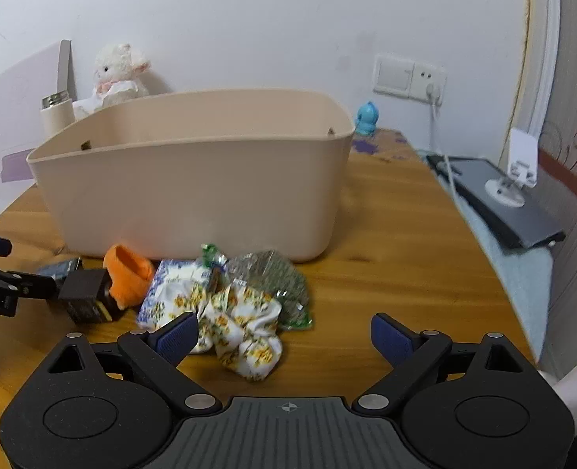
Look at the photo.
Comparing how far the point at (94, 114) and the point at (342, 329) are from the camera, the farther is the point at (94, 114).
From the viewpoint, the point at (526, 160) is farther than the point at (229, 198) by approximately 211 mm.
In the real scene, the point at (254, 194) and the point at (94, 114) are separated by 275 mm, point to point.
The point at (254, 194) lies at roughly 203 mm from the camera.
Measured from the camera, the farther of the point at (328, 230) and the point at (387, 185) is the point at (387, 185).
